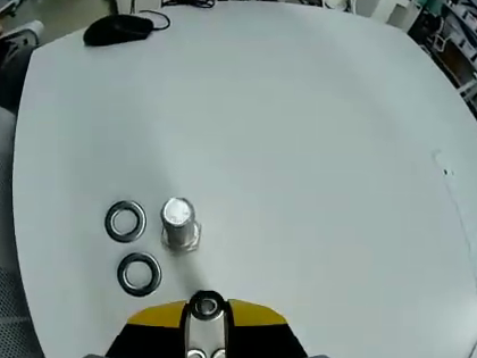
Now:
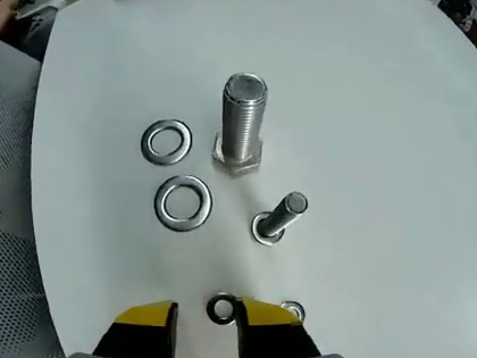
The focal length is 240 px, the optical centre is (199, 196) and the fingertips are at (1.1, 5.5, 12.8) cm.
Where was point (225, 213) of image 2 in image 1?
[171, 283]
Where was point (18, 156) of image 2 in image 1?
out of view
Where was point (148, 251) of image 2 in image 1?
[114, 308]
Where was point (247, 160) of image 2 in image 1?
[188, 244]
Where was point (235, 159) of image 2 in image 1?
[178, 244]
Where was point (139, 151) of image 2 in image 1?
[103, 228]
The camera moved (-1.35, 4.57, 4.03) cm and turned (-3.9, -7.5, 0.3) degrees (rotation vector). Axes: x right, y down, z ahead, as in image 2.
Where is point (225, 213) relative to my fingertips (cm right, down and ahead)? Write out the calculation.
Same point in image 1: (171, 283)
Lens distortion: too large to triangulate
Depth by eye ≈ 14.5 cm
Right of the camera = (x - centre x) × depth / focal length = (225 - 199) × 14.5 / 240 = 1.6 cm
Down from the camera = (y - centre y) × depth / focal length = (213 - 196) × 14.5 / 240 = 1.0 cm
Offset = (right, down, depth) - fingertips = (1.6, 1.0, 14.5) - (1.1, 5.5, 12.8) = (0.5, -4.5, 1.7) cm
If I closed now, would that point be between the fingertips? no
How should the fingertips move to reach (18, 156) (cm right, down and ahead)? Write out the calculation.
Same point in image 1: out of view, so can't triangulate
Depth by eye ≈ 19.1 cm
Right of the camera ≈ -18.4 cm
Down from the camera ≈ -4.1 cm
Offset = (right, down, depth) - fingertips = (-18.4, -4.1, 19.1) - (1.1, 5.5, 12.8) = (-19.5, -9.6, 6.3) cm
If I closed now, would that point be between the fingertips? no
